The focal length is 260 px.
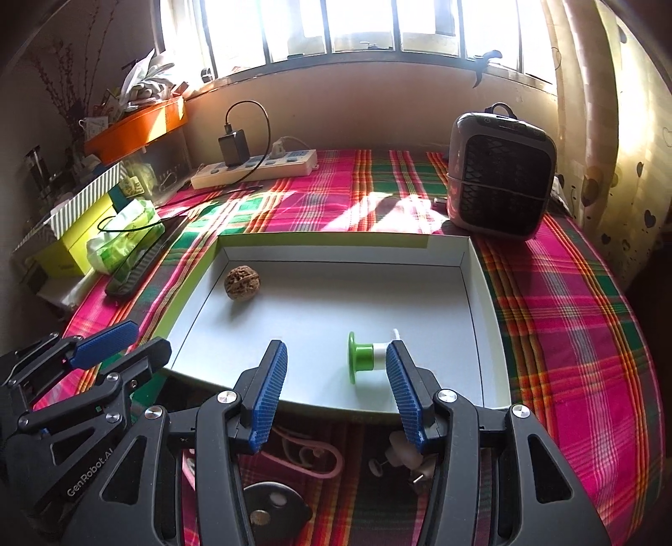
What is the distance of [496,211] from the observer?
0.723 feet

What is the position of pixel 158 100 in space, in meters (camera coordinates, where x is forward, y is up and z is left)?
(0.343, 0.380, 0.367)

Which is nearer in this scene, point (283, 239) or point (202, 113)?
point (283, 239)

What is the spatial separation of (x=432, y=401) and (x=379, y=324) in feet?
0.385

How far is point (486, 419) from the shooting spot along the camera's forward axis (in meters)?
0.067

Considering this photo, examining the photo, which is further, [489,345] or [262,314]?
[262,314]

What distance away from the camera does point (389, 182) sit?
36.3 cm

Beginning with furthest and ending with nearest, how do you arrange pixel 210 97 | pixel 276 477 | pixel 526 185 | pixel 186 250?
pixel 210 97 > pixel 186 250 > pixel 526 185 > pixel 276 477

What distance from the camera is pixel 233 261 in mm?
262

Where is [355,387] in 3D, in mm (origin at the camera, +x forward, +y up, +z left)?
(159, -69, -14)

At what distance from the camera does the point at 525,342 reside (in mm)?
161

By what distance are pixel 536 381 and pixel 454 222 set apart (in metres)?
0.188

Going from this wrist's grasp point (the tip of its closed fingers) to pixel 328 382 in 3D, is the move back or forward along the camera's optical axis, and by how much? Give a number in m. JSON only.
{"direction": "forward", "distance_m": 0.034}

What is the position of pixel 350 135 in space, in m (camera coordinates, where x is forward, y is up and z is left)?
(0.491, 0.314, -0.035)

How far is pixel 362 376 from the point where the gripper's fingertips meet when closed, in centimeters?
4.7

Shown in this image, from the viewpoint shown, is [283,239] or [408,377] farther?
[283,239]

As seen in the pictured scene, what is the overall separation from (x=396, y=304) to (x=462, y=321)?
0.055m

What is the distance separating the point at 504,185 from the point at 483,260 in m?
0.079

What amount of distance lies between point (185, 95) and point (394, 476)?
75.7 centimetres

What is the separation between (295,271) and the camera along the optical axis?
240mm

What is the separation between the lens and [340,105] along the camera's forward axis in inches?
17.69

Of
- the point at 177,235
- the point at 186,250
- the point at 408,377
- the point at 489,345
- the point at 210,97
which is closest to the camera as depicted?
the point at 408,377

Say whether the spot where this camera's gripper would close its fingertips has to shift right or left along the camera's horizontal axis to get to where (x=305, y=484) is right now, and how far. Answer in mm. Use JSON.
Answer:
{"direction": "left", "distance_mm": 18}

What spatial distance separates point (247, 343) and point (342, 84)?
51.2cm

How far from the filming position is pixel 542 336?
160 mm

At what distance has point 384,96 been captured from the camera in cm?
42.0

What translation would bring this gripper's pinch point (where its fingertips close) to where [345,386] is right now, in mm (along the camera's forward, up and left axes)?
(31, -32, -7)
